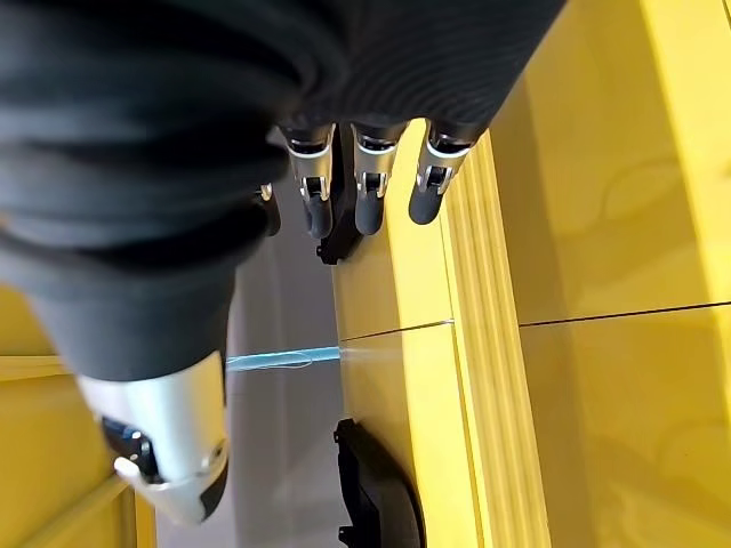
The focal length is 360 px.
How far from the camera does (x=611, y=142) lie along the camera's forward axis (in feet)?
1.25

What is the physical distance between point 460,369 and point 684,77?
0.34 meters

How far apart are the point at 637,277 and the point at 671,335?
0.203 feet

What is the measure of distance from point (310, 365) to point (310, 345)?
0.155 ft

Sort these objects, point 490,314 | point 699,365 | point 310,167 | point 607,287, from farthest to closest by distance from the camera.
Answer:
1. point 607,287
2. point 699,365
3. point 490,314
4. point 310,167

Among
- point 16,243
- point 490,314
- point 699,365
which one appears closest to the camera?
point 16,243

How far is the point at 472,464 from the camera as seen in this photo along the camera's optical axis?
20.6cm

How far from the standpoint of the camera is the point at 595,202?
0.41 meters

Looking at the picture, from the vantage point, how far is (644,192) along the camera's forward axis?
1.162 feet

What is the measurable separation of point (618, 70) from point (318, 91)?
459mm

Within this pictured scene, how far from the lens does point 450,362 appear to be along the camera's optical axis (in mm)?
216

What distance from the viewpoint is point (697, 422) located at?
0.33m

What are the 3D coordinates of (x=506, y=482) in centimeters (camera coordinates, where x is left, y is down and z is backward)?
(-8.9, 10.8, -20.4)

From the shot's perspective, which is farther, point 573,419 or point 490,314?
point 573,419

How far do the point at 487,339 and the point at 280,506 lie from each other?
0.75 meters

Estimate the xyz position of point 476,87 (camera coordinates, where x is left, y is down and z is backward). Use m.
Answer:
(-0.026, -0.041, -0.074)

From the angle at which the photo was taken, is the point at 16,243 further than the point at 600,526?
No

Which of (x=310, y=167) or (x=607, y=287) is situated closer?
(x=310, y=167)

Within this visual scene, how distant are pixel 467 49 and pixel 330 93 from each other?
0.082 feet

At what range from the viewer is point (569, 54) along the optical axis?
423 millimetres

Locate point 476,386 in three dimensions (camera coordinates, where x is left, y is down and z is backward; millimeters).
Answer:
(-74, 55, -207)

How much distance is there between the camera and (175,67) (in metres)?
0.04

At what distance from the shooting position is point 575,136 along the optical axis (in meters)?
0.42
